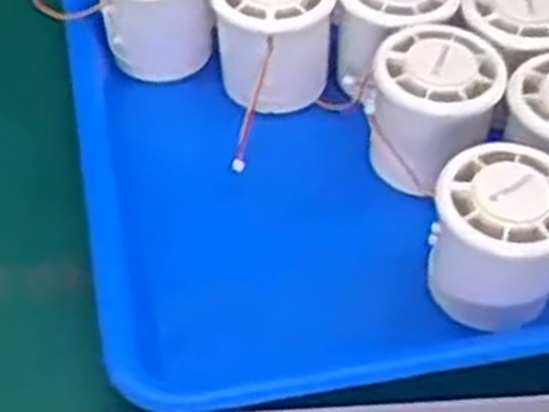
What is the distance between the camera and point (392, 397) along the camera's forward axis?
0.416 metres

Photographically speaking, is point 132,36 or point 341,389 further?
point 132,36

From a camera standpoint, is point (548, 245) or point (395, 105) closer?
point (548, 245)

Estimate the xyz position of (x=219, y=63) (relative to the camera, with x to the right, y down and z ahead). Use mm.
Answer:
(-27, -70, 543)

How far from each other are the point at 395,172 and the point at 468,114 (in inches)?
1.74

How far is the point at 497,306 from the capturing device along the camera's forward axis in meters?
0.428

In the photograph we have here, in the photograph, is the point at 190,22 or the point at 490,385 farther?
the point at 190,22

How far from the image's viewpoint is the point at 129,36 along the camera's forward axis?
53.0cm

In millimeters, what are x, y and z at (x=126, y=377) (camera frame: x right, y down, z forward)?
(-53, 62, 403)

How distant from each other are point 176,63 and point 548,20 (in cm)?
17.9

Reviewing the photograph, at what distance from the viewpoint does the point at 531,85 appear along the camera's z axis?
46.4 cm

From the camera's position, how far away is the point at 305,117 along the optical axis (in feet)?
1.735

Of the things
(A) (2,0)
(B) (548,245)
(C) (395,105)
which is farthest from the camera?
(A) (2,0)

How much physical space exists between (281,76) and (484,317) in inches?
5.97

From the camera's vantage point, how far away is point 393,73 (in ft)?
1.530

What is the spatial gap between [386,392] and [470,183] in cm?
8.5

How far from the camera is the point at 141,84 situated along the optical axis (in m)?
0.543

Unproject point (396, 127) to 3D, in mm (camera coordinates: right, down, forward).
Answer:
(51, -33, 461)

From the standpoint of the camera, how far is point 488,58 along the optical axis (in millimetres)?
474

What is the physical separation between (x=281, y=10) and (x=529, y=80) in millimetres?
113

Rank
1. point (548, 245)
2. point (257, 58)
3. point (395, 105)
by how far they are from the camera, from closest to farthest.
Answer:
point (548, 245), point (395, 105), point (257, 58)

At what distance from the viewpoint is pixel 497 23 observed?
48.7 centimetres

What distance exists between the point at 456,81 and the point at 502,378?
126 mm
